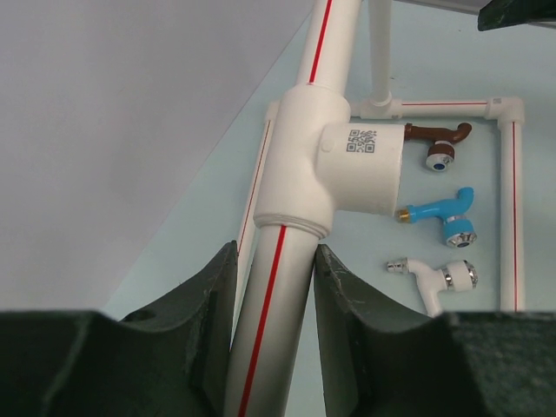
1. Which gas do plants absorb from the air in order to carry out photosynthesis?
Carbon dioxide
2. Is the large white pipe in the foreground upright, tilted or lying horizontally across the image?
It appears tilted, leaning to the right towards the top of the image.
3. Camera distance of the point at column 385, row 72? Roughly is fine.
The distance from the camera to the point at column 385, row 72 is 48 cm.
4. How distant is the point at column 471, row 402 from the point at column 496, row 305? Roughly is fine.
The real-world distance between the point at column 496, row 305 and the point at column 471, row 402 is approximately 49 cm.
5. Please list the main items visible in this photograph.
White pipes, pipe fittings, three tap-like objects, dark gripper fingers
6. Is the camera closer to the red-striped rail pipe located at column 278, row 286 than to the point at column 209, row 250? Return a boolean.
true
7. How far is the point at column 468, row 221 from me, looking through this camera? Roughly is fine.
The point at column 468, row 221 has a depth from the camera of 46 cm.
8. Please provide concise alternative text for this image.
Robot gripper near red-striped white pipes and tap-like fittings
